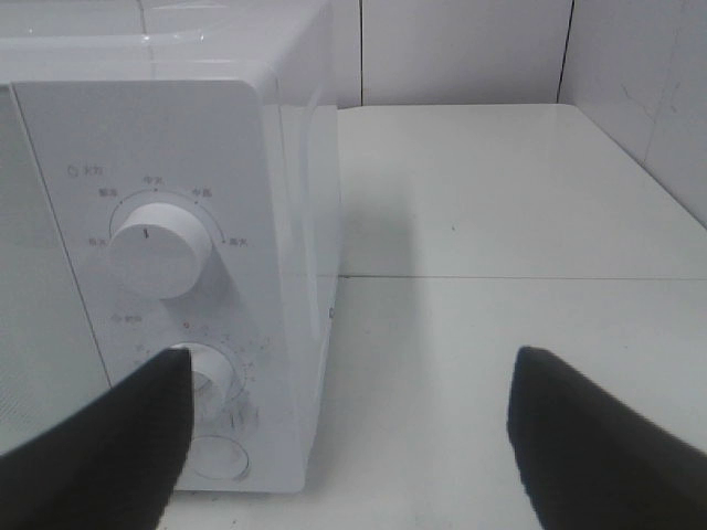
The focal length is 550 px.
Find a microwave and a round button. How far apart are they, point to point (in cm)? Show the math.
Microwave: at (170, 162), depth ≈ 21.7 cm
Round button: at (160, 247), depth ≈ 21.8 cm
Offset across the image ≈ 3.4 cm
Depth offset = 21.8 − 21.7 = 0.1 cm
Distance = √(offset across the image² + depth offset²) = √(3.4² + 0.1²) = 3.4 cm
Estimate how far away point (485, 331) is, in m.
0.464
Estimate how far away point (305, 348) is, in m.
0.313
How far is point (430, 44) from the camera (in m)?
1.006
